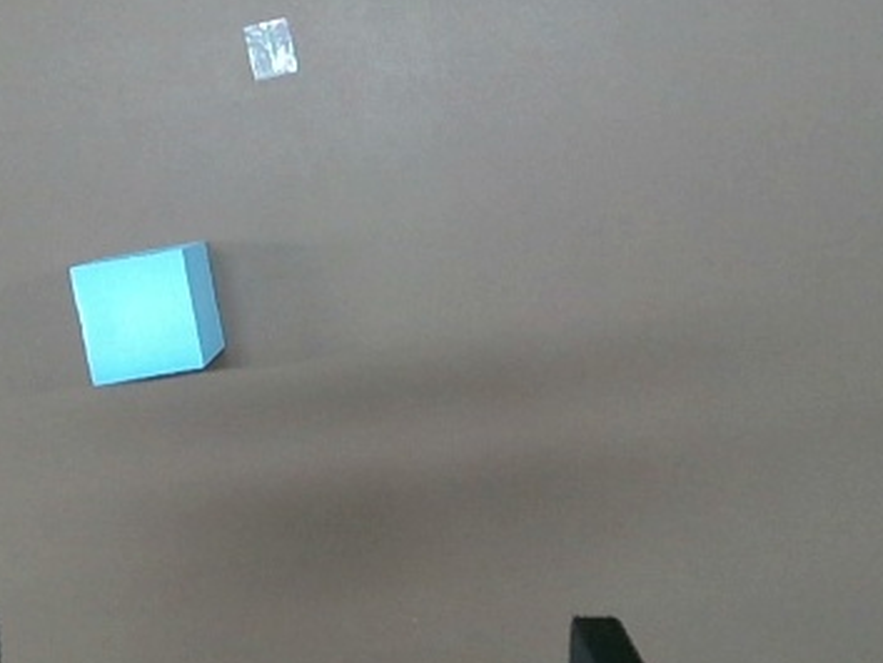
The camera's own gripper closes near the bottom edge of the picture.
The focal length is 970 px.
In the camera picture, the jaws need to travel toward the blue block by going up.
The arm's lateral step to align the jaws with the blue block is 0.091 metres to the left.
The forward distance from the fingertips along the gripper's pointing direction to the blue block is 0.318 metres.
